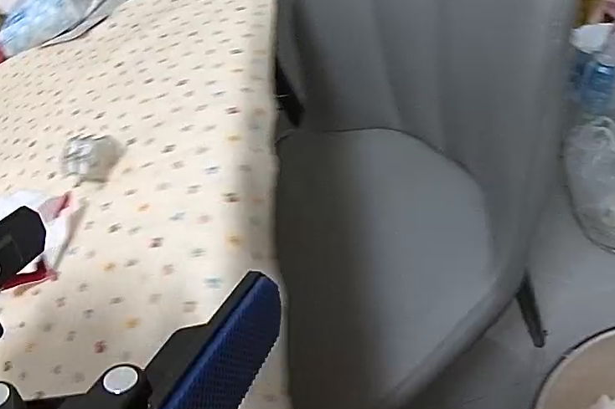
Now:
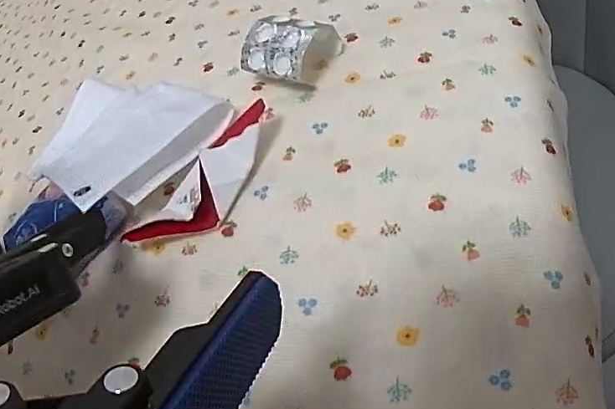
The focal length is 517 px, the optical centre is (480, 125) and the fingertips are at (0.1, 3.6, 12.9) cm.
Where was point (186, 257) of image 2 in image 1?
[34, 297]
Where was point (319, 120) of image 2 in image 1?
[106, 201]
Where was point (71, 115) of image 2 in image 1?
out of view
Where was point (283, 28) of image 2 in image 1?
[82, 142]
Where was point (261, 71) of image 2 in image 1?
[74, 173]
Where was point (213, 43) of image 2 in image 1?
[56, 158]
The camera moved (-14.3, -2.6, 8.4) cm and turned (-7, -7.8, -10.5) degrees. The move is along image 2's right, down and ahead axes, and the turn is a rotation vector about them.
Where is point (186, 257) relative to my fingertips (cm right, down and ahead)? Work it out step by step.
Match in image 1: (34, 297)
Lens distortion: too large to triangulate
Depth: about 18.8 cm
Right of the camera: about -12.4 cm
Down from the camera: about 5.6 cm
From the fingertips = (right, down, depth) - fingertips = (-12.4, 5.6, 18.8) - (0.1, 3.6, 12.9) = (-12.5, 2.0, 5.9) cm
Between the fingers? no
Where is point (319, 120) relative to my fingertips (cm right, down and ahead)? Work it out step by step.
Match in image 1: (106, 201)
Lens distortion: too large to triangulate
Depth: about 23.6 cm
Right of the camera: about -7.6 cm
Down from the camera: about -0.2 cm
From the fingertips = (right, down, depth) - fingertips = (-7.6, -0.2, 23.6) - (0.1, 3.6, 12.9) = (-7.7, -3.8, 10.7) cm
Between the fingers? no
